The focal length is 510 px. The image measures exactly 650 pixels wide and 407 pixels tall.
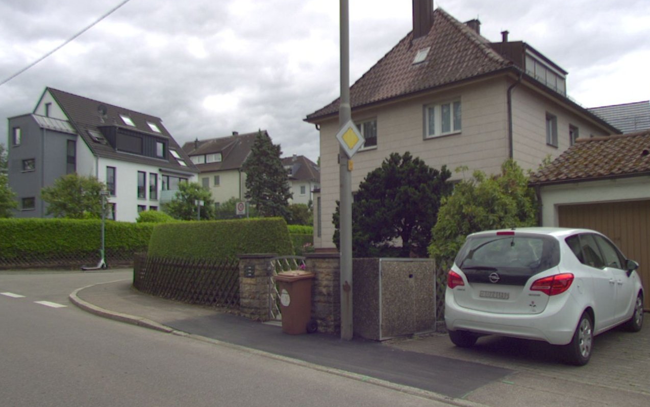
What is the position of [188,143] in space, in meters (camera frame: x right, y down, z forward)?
(-17.15, -7.22, 65.11)

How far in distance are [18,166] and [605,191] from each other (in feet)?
140

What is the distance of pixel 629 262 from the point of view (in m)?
7.13

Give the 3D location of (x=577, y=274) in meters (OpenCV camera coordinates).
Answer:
(2.83, 0.77, 5.56)

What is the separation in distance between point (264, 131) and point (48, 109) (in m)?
22.1

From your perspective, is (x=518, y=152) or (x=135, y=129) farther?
(x=135, y=129)

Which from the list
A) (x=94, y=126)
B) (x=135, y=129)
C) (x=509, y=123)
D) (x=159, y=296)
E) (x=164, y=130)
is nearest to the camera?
(x=159, y=296)

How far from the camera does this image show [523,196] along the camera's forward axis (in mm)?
10339

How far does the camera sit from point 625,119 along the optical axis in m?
34.7

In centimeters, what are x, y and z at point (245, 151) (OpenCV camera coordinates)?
(-882, -554, 5746)

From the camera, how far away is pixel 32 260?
26001mm

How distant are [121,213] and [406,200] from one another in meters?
35.2

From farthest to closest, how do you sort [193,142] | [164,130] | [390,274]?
[193,142]
[164,130]
[390,274]

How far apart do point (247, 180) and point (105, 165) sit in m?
15.2

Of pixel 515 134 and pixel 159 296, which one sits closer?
pixel 159 296

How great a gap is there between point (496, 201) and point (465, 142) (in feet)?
24.7

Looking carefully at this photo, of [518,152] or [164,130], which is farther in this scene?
[164,130]

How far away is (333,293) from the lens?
7.59 m

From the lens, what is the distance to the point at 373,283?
7.08 m

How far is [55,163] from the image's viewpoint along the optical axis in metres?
40.6

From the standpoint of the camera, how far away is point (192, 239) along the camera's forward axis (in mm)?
12133

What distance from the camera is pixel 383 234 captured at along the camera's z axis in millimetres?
13685

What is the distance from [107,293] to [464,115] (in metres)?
12.2
